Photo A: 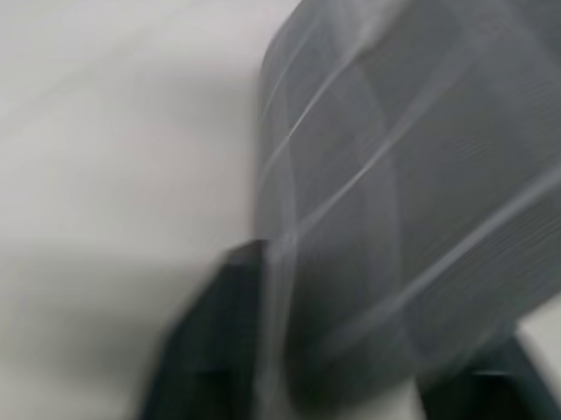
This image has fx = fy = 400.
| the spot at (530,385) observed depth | 0.060m |
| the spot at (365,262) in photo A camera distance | 0.079m |
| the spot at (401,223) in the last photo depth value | 0.075m |
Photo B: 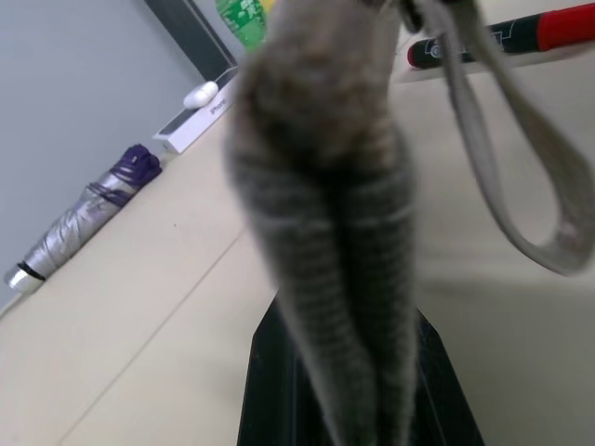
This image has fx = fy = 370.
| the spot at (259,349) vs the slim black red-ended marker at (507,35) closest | the spot at (259,349) |
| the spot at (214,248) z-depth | 0.258m |
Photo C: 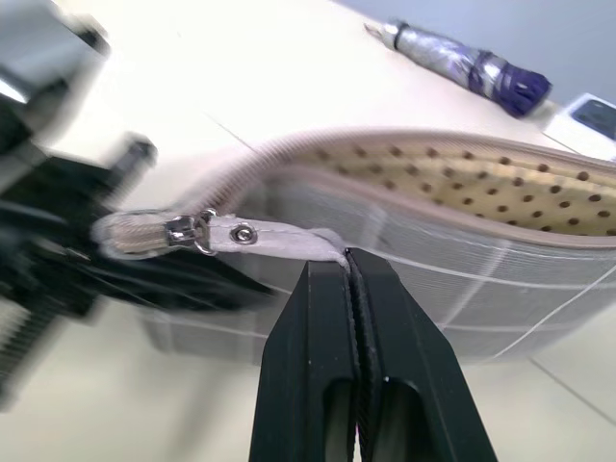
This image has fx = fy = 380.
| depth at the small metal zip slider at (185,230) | 0.097m |
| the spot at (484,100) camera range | 0.490m |
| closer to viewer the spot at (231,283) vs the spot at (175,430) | the spot at (231,283) |
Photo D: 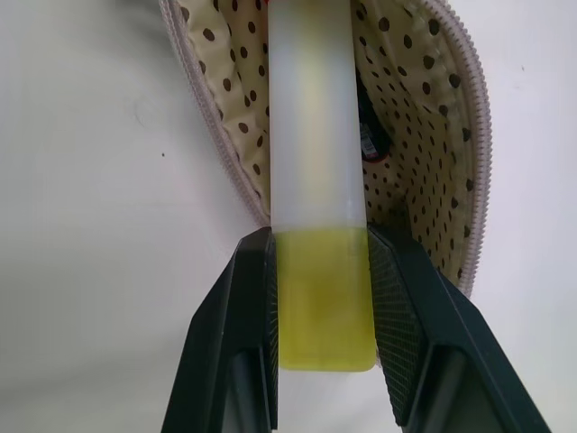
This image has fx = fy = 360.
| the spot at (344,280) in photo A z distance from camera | 0.082m |
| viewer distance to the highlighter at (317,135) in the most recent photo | 0.096m |
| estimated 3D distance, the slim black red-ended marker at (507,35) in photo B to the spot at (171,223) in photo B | 0.295m |
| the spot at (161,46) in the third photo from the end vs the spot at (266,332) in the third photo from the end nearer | the spot at (266,332) in the third photo from the end |
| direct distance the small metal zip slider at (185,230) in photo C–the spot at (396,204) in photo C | 0.064m |
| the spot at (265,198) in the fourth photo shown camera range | 0.111m |
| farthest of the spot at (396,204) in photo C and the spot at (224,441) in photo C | the spot at (224,441) in photo C |
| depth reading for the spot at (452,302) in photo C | 0.158m |
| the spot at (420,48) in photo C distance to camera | 0.518m |
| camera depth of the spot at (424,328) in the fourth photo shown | 0.060m |
